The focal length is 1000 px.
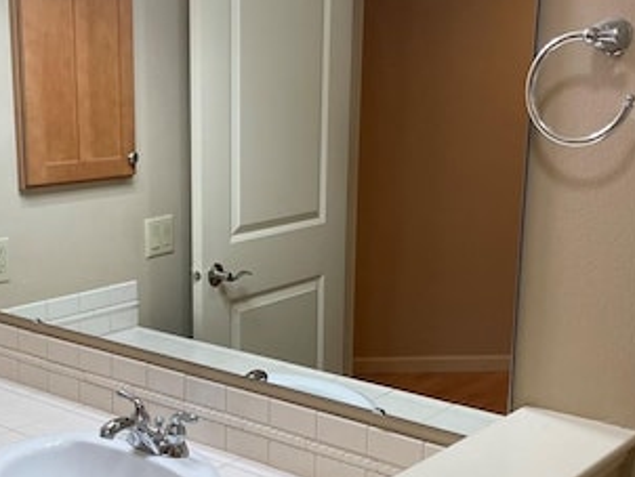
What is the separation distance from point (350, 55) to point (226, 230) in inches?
17.4

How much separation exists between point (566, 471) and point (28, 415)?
4.02 feet

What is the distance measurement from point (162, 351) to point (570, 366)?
2.83 feet

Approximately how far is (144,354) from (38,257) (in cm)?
42

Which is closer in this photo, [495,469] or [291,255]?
[495,469]

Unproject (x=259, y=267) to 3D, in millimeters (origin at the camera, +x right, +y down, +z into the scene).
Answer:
(-113, 57, 1915)

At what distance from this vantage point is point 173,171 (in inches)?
79.7

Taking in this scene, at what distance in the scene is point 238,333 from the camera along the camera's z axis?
1.92m

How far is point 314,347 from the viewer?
1.79 meters

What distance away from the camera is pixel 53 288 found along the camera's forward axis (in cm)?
222

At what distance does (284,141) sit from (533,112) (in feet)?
1.77

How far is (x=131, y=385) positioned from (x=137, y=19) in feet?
2.46

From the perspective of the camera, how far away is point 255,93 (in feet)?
6.14

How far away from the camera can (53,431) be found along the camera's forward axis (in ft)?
6.43

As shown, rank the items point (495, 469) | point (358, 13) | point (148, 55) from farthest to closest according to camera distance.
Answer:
point (148, 55) > point (358, 13) > point (495, 469)

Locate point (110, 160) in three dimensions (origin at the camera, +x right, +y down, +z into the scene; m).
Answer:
(-0.45, -0.17, 2.13)

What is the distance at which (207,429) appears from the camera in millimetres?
1892

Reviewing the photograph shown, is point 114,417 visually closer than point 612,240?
No

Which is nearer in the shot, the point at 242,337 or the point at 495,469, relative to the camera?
the point at 495,469

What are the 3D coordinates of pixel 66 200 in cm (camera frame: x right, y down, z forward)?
(-57, -9, 221)

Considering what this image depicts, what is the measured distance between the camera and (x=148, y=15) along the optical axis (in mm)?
2013

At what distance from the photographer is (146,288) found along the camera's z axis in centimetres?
205

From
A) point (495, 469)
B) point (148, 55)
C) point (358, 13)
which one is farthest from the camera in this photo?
point (148, 55)
